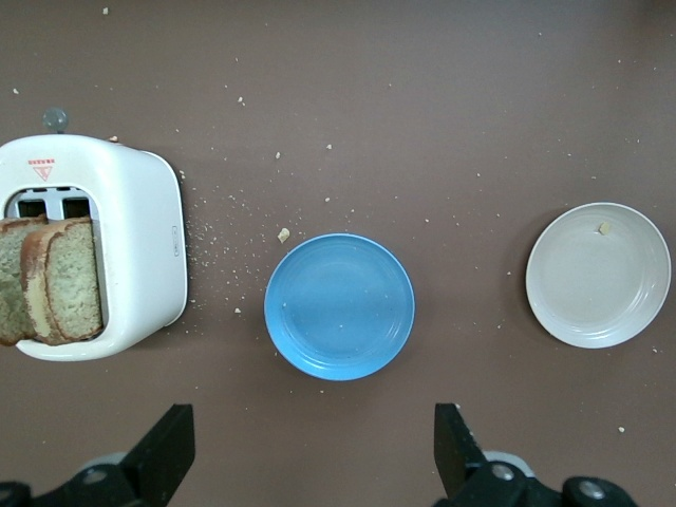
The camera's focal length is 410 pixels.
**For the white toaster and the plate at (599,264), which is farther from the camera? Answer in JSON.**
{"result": "plate"}

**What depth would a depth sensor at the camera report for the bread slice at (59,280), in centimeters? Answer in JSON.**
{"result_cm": 34.3}

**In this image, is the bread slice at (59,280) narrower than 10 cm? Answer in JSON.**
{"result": true}

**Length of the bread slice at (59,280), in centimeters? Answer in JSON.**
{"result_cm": 10.3}

